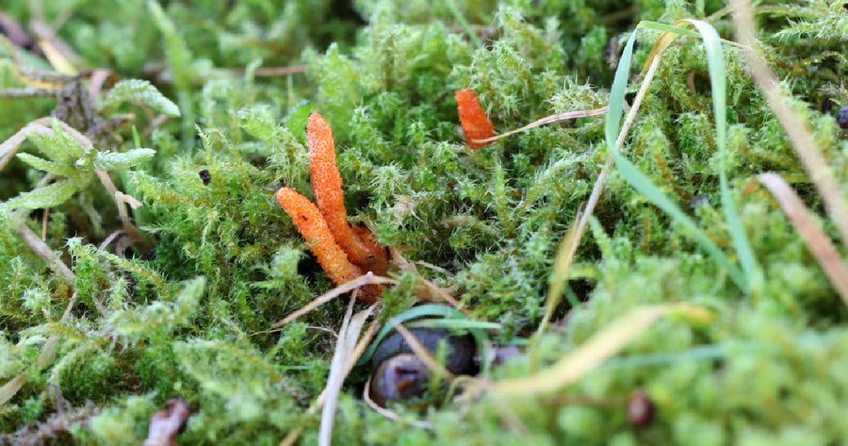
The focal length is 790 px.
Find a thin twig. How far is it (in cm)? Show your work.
Pixel: (548, 122)
Endpoints: (472, 141), (608, 107)
Apparent span = √((608 - 472)² + (141 - 107)²) = 140 px
Physical span ≈ 2.7 cm
Depth = focal length × physical span / apparent span = 790 × 2.7 / 140 = 15.2 cm
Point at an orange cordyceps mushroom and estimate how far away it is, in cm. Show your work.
Pixel: (331, 217)
Endpoints: (310, 115), (365, 298)
Apparent span = √((365 - 310)² + (298 - 115)²) = 191 px
Physical span ≈ 3.6 cm
Depth = focal length × physical span / apparent span = 790 × 3.6 / 191 = 14.9 cm
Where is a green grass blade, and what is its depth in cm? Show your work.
Pixel: (721, 138)
Endpoints: (644, 23), (742, 289)
Apparent span = √((742 - 644)² + (289 - 23)²) = 283 px
Physical span ≈ 4.5 cm
Depth = focal length × physical span / apparent span = 790 × 4.5 / 283 = 12.6 cm
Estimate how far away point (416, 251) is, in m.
0.153
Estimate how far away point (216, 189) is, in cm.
15.5
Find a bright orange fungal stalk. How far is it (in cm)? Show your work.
Pixel: (333, 192)
Endpoints: (310, 115), (359, 264)
Apparent span = √((359 - 310)² + (264 - 115)²) = 157 px
Physical span ≈ 3.0 cm
Depth = focal length × physical span / apparent span = 790 × 3.0 / 157 = 15.1 cm
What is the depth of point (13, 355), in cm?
13.7
